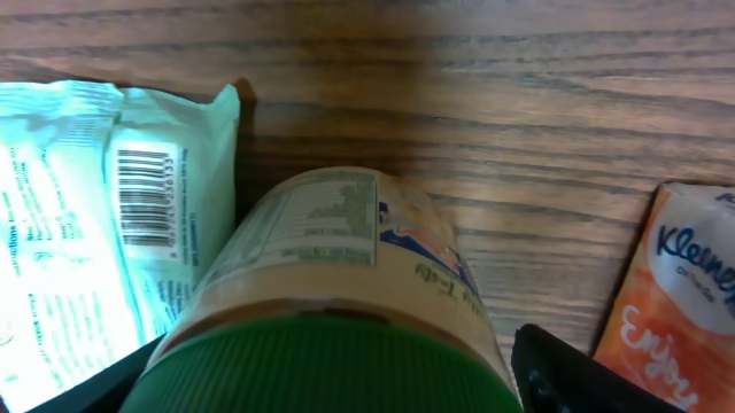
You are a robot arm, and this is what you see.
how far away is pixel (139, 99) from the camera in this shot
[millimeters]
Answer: 93
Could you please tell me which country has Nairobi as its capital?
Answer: Kenya
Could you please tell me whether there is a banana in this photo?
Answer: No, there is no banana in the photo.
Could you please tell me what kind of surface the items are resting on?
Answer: A wood-grain surface
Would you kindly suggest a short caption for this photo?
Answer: Close-up of a container between two packets
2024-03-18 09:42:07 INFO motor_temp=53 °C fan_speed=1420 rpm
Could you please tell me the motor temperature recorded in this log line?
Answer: 53 °C
